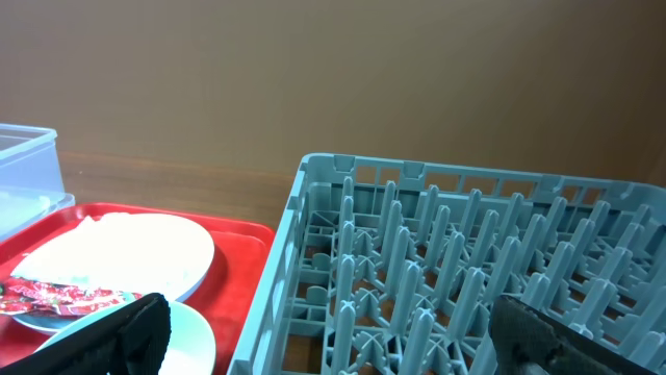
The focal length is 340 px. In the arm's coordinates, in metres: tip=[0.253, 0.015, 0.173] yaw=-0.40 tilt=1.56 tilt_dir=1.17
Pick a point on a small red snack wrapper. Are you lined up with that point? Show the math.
Small red snack wrapper: pixel (31, 297)
Where the gripper would land if lowered straight down: below the picture
Offset right in the picture ≈ -0.244 m
Offset up in the picture ≈ 0.146 m
Picture right, in the arm's axes = (cos(yaw), sin(yaw)) = (cos(-0.40), sin(-0.40)) = (0.921, -0.389)
Picture up, in the arm's axes = (-sin(yaw), cos(yaw)) = (0.389, 0.921)
Move = offset right × picture right + offset up × picture up = -0.244 × (0.921, -0.389) + 0.146 × (0.389, 0.921) = (-0.168, 0.229) m
Target = tip + move = (0.253, 0.015) + (-0.168, 0.229) = (0.085, 0.244) m
Length of the move = √((-0.168)² + 0.229²) = 0.284 m
Lined up (within 0.02 m)? 0.284 ≥ 0.02, so no
